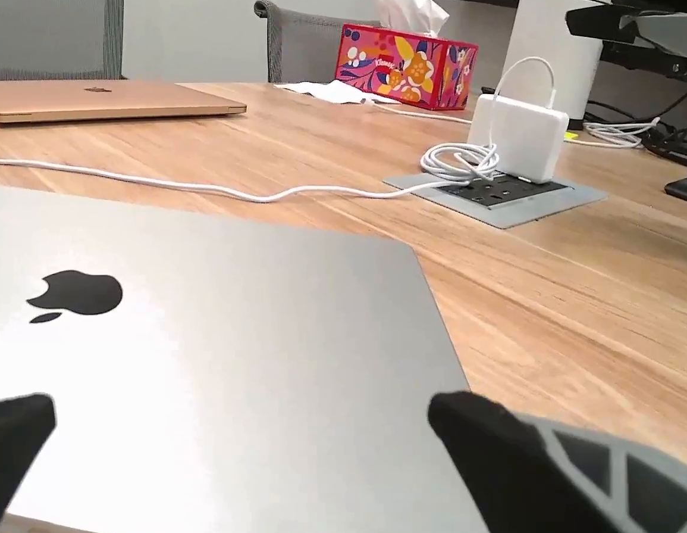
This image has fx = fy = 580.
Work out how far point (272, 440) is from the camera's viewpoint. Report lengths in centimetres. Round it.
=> 17 centimetres
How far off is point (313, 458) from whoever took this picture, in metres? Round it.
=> 0.17 metres
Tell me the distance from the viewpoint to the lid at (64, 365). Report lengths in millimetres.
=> 182 millimetres
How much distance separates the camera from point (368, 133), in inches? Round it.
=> 29 inches
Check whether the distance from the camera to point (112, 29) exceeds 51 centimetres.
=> yes
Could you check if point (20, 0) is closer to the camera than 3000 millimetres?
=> yes
